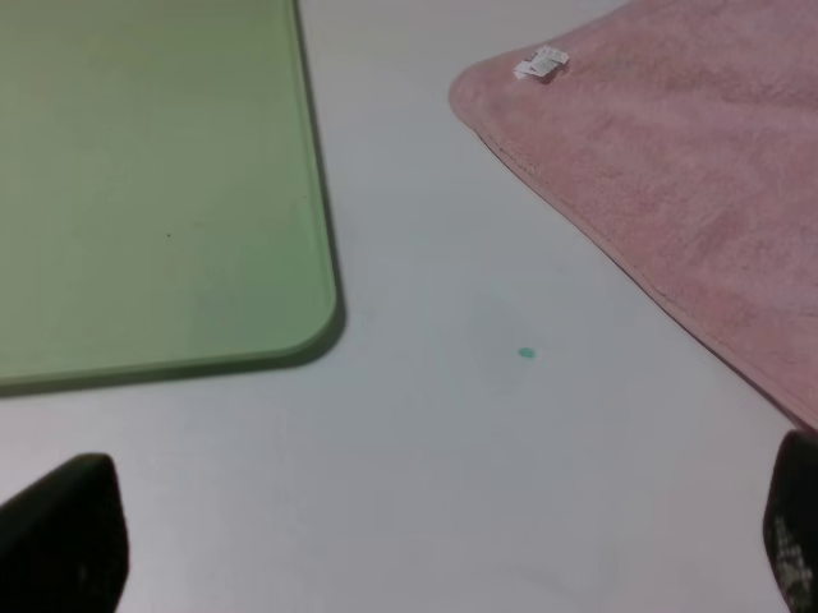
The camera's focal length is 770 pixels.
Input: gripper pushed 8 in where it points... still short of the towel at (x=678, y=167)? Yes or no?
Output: Yes
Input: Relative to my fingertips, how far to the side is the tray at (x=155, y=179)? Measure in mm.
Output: Left 145 mm
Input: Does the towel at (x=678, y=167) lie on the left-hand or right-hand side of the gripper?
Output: Right
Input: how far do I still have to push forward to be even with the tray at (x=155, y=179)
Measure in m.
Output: 0.324 m
